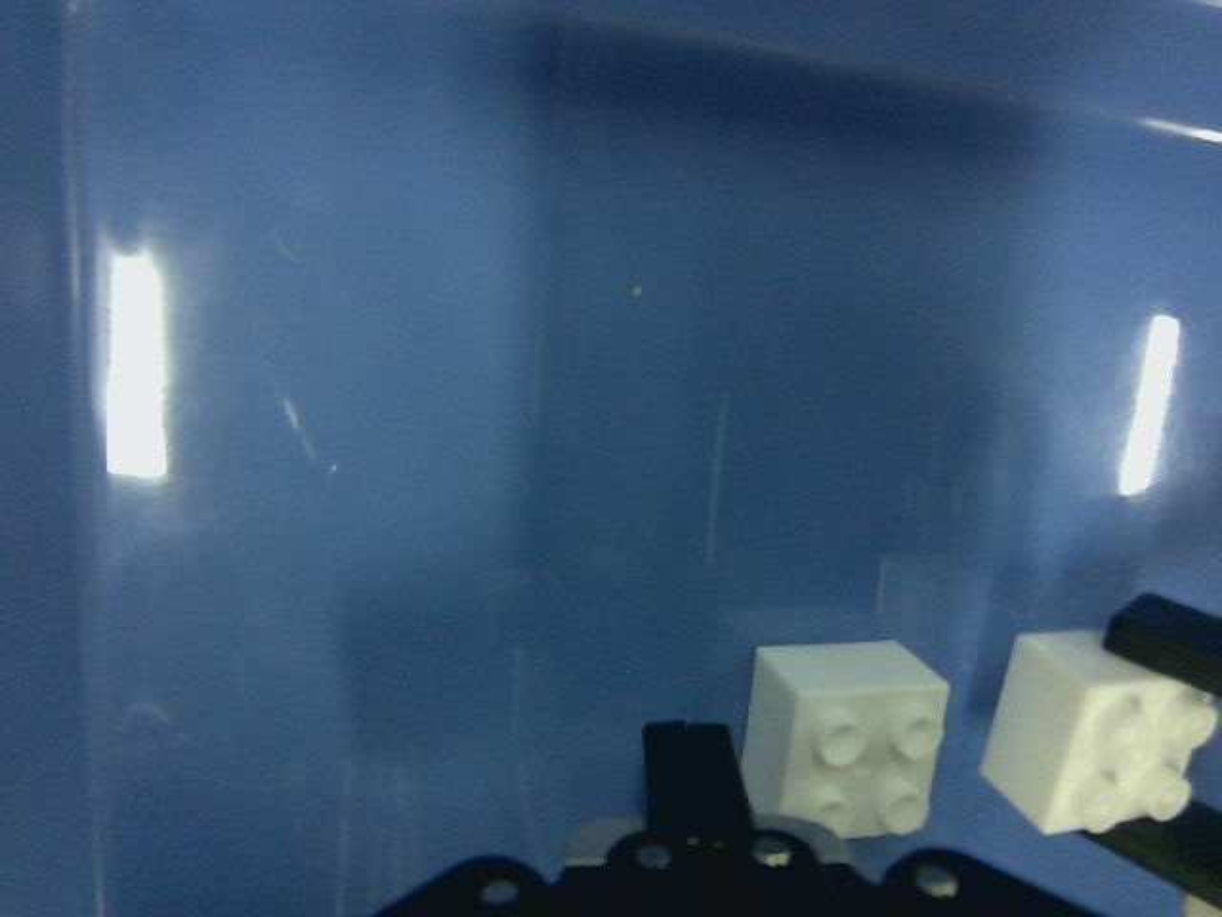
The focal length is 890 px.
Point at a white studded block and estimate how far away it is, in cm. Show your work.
Position in the image: (1096, 734)
Edge pixels: (1073, 830), (1122, 659)
Span in the image = √((1122 - 1073)² + (830 - 659)²) = 178 px
True span ≈ 3.6 cm
Distance from the camera = focal length × true span / span in the image = 890 × 3.6 / 178 = 18.0 cm
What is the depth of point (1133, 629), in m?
0.173
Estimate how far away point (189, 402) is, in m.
0.142
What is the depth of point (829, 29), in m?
0.151
